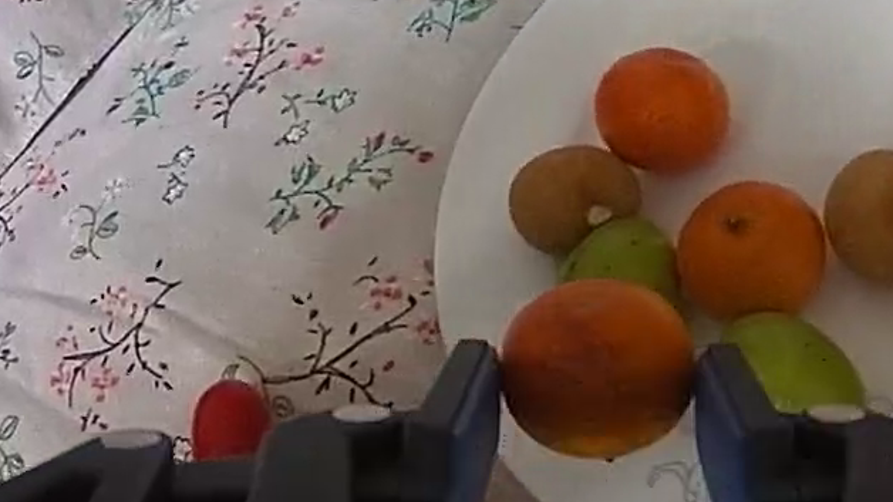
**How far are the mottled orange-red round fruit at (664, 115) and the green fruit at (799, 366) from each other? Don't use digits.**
seven centimetres

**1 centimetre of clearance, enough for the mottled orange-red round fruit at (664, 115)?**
no

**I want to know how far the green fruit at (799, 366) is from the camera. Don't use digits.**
twenty centimetres

